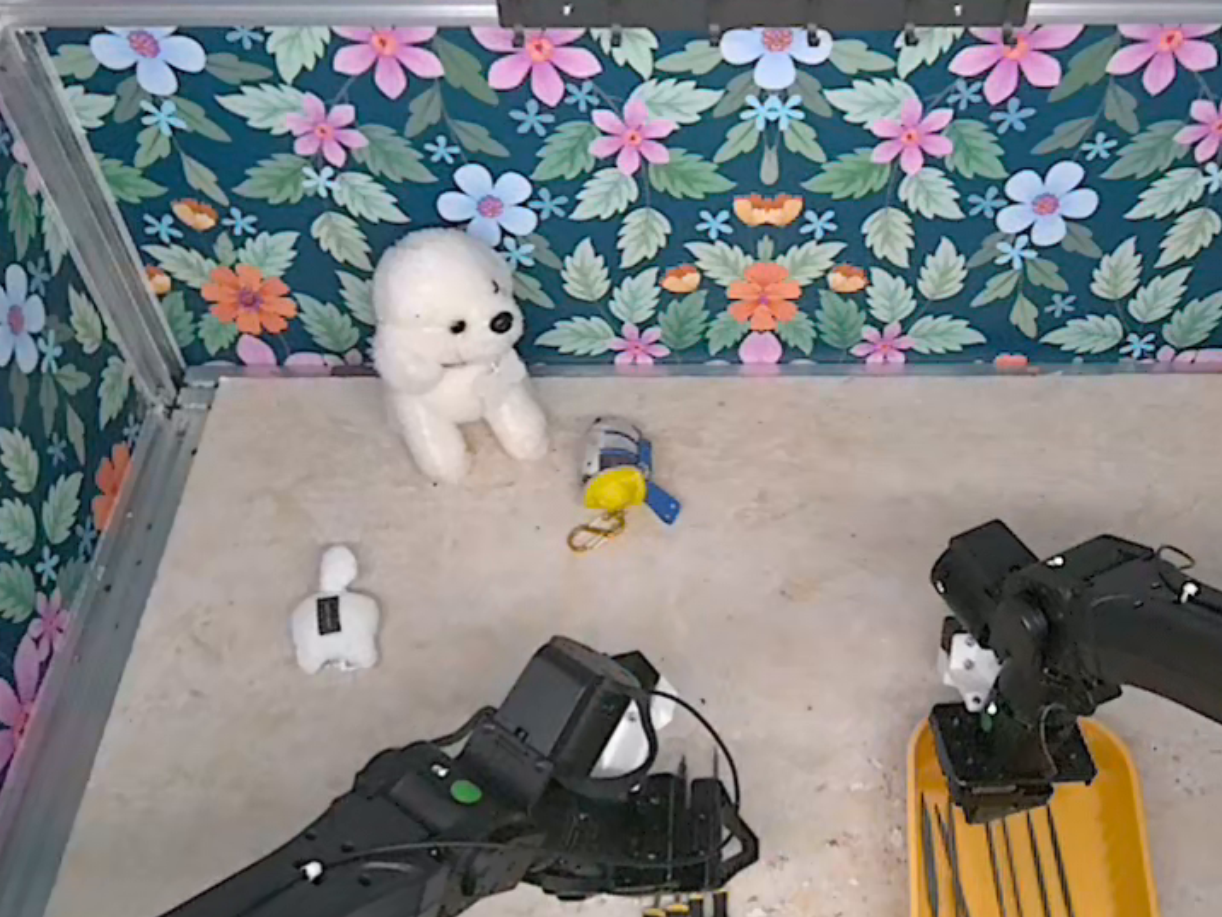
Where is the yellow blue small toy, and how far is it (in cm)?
(613, 467), 109.9 cm
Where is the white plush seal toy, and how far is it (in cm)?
(448, 320), 103.2 cm
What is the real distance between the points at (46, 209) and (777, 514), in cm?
68.5
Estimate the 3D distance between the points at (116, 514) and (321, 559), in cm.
27.6
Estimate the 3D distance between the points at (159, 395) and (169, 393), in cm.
1.6
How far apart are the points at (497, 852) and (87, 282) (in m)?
0.796
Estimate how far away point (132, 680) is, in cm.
101.3
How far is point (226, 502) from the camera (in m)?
1.135
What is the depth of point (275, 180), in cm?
109.8
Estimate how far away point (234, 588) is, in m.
1.076
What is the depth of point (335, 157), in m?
1.081
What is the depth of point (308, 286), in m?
1.184
